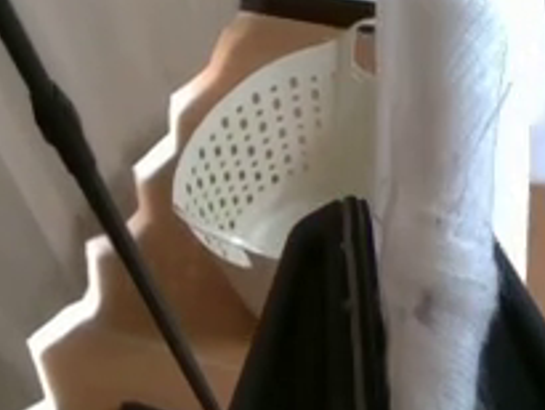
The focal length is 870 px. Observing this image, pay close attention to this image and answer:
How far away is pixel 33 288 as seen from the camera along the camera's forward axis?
137.9 cm

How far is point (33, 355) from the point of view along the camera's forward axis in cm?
143.0

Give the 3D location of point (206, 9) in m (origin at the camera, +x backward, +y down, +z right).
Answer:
(-1.749, -0.382, -0.128)

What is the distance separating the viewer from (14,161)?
1.258 metres

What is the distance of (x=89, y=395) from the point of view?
56.34 inches

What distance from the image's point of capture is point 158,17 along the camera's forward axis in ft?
5.180

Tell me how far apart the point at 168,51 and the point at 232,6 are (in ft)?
0.949

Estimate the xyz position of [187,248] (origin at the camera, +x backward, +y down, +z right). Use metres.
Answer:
(-1.569, 0.081, -0.151)

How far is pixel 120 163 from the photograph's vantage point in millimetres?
1553

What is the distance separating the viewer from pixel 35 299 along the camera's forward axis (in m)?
1.394

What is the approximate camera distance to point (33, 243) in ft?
4.424

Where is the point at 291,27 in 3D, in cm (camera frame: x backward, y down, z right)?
(-185.5, -36.9, 4.2)

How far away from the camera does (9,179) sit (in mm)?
1254
